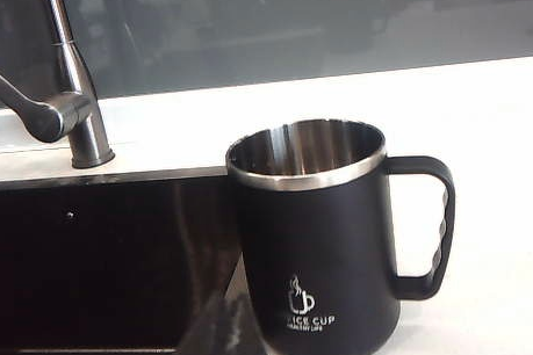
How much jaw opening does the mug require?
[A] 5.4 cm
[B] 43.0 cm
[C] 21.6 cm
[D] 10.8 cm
[D] 10.8 cm
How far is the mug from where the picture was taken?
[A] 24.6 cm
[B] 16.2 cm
[A] 24.6 cm
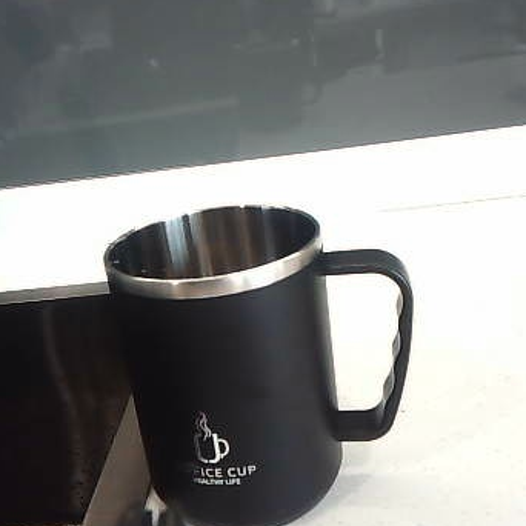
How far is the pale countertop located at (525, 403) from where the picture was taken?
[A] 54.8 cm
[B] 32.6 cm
[B] 32.6 cm
